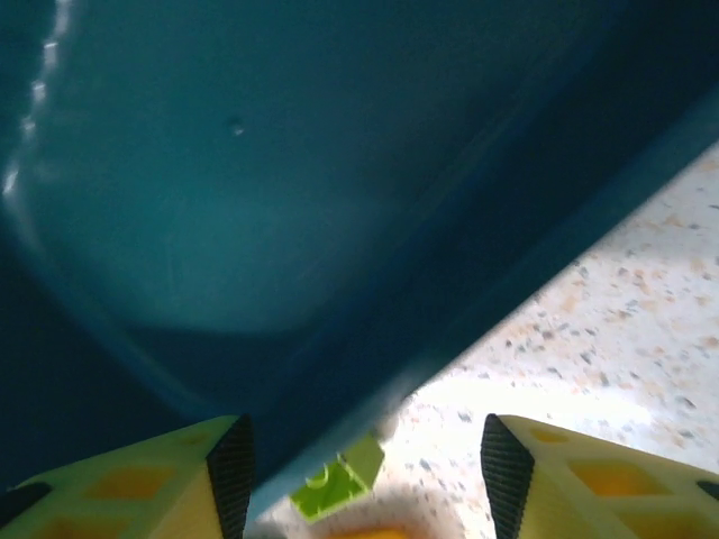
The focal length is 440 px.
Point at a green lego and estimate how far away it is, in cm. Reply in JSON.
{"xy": [336, 482], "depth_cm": 15.1}
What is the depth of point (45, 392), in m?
0.151
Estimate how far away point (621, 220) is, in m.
0.060
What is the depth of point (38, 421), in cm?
14.4
